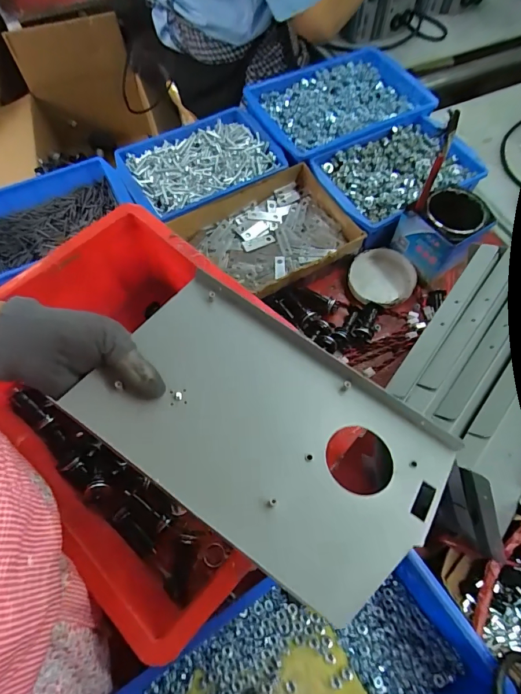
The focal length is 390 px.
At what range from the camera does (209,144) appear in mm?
701

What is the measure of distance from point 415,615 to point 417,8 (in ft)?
4.236

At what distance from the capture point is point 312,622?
40.5cm

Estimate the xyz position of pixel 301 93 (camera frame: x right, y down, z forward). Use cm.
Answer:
(7.7, -48.1, 75.0)

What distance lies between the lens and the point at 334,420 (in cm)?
32.0

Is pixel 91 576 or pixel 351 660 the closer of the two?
pixel 91 576

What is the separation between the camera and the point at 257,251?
2.097ft

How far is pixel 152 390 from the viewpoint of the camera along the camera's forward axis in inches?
11.81

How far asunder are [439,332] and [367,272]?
261 mm

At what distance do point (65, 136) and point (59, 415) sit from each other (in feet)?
4.308

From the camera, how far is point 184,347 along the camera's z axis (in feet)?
1.114

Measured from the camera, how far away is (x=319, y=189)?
2.231 feet

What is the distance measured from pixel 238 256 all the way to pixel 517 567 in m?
0.541

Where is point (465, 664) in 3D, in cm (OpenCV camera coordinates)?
(20.2, 31.4, 39.0)

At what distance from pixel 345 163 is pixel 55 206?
0.495 metres

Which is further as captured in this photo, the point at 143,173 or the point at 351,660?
the point at 143,173

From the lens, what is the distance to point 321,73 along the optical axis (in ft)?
2.528

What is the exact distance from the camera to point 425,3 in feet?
3.299

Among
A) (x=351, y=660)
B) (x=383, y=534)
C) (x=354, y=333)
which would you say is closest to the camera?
(x=383, y=534)

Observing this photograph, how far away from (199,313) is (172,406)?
0.092m

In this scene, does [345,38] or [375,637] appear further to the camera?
[345,38]

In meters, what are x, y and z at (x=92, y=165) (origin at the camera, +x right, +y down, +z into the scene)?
(-0.278, -0.301, 0.652)

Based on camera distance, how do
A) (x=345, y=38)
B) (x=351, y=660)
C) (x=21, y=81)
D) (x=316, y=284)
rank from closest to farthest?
(x=351, y=660) → (x=316, y=284) → (x=345, y=38) → (x=21, y=81)
